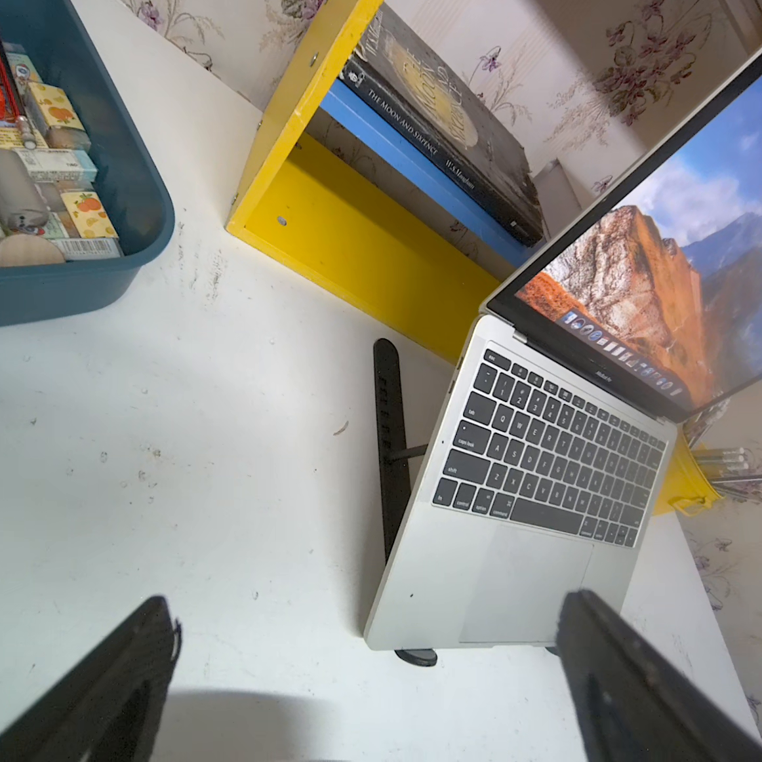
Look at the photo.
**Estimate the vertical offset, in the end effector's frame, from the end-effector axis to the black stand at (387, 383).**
0.113 m down

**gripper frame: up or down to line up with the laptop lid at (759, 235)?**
up

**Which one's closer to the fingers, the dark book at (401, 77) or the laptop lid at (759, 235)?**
the laptop lid

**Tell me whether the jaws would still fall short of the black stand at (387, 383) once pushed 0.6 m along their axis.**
no

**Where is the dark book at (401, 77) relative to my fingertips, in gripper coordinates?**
0.021 m right, then 0.118 m up, then 0.332 m forward

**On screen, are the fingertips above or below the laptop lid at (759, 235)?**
below

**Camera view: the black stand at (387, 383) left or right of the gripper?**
right

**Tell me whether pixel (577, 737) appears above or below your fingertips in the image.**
below

